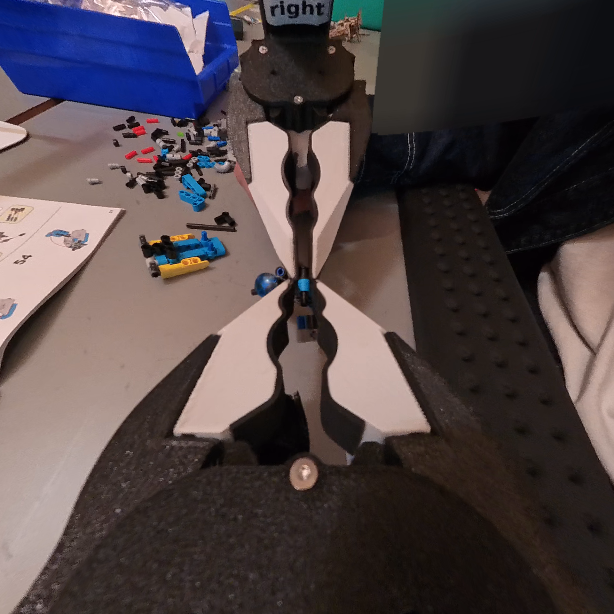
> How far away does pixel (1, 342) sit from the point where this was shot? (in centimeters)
About 16 centimeters.
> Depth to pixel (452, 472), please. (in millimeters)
About 55 millimeters.
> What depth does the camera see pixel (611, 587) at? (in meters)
I'd estimate 0.12 meters.
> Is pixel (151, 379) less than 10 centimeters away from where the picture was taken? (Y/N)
N
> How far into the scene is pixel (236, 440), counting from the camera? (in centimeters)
It's about 6 centimeters away.
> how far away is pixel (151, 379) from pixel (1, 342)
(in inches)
My estimate is 4 inches.
